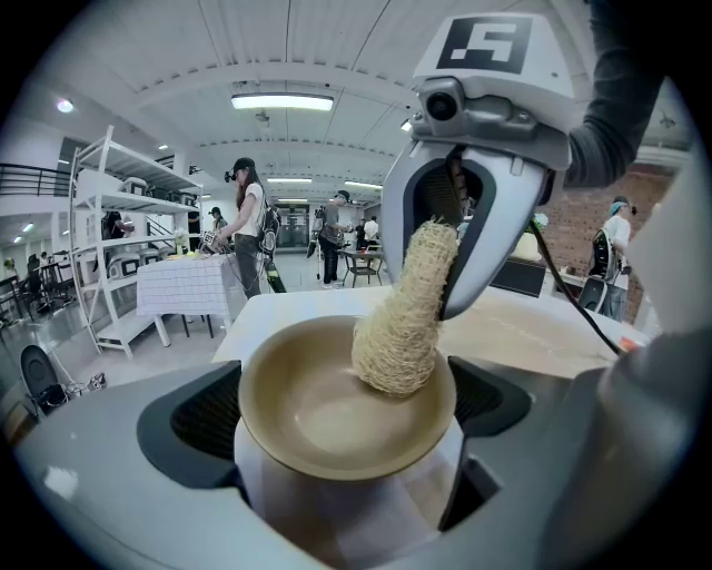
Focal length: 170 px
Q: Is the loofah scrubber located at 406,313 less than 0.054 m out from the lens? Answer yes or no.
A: no
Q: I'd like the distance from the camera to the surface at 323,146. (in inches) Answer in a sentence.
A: From the viewpoint of this photo, the surface at 323,146 is 117.0 in away.
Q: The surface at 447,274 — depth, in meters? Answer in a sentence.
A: The z-distance from the camera to the surface at 447,274 is 0.092 m.
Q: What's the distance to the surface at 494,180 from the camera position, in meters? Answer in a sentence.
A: The surface at 494,180 is at a depth of 0.081 m.
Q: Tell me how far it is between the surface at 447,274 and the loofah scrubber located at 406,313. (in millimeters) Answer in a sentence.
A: The distance of the surface at 447,274 from the loofah scrubber located at 406,313 is about 34 mm.
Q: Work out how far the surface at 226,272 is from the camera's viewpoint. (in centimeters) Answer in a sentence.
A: The surface at 226,272 has a depth from the camera of 113.5 cm.
